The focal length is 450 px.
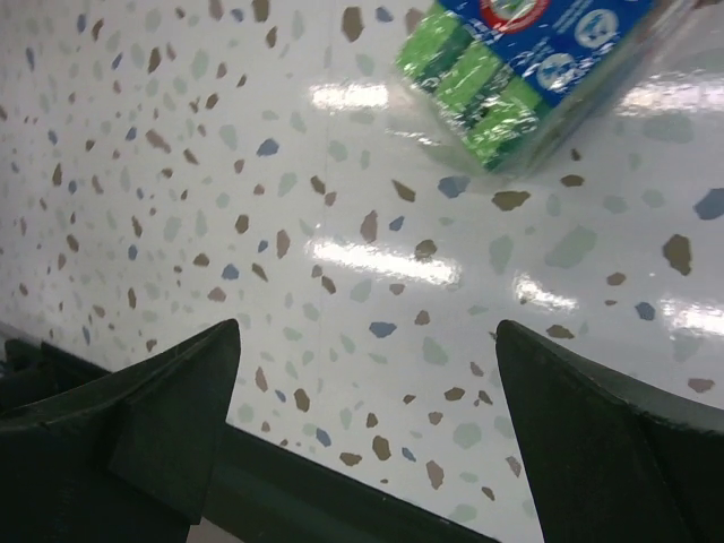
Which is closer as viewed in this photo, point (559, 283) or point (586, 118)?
point (586, 118)

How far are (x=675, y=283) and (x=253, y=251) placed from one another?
26.3cm

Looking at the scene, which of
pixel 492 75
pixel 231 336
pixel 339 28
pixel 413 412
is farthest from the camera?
pixel 413 412

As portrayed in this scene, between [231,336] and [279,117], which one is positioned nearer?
[231,336]

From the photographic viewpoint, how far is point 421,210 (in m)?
0.262

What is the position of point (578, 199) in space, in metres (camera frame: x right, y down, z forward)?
(0.104, -0.039, 0.221)

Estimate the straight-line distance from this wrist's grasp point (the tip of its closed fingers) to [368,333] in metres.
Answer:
0.150

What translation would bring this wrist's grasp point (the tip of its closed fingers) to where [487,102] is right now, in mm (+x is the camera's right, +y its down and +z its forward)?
(45, -84, 16)

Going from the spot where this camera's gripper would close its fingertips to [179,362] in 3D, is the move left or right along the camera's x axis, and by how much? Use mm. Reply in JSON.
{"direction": "left", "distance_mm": 43}

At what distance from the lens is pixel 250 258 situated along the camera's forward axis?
33.4cm

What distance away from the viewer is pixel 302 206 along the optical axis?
0.302 meters

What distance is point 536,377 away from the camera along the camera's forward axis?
0.371ft

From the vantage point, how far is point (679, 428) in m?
0.062

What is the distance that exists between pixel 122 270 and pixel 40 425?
39.9 centimetres

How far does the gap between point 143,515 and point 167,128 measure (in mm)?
330

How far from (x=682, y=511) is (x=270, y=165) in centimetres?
29.1

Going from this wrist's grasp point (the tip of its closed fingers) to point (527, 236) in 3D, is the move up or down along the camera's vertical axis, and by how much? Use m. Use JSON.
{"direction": "up", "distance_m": 0.040}

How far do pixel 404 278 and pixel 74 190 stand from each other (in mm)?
353

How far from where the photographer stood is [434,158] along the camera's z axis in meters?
0.252

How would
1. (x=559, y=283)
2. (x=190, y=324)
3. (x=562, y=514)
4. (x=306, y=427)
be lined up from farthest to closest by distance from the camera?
1. (x=190, y=324)
2. (x=306, y=427)
3. (x=559, y=283)
4. (x=562, y=514)

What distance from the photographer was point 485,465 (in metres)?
0.276

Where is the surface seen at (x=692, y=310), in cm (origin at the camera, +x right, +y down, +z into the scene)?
(15.2, 1.5, 20.8)

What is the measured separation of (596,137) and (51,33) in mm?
458

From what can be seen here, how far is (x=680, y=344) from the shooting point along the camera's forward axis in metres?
0.213

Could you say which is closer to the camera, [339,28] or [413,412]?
[339,28]

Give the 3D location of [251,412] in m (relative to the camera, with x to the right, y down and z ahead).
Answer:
(-0.099, 0.111, 0.369)

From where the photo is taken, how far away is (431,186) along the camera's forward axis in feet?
0.840
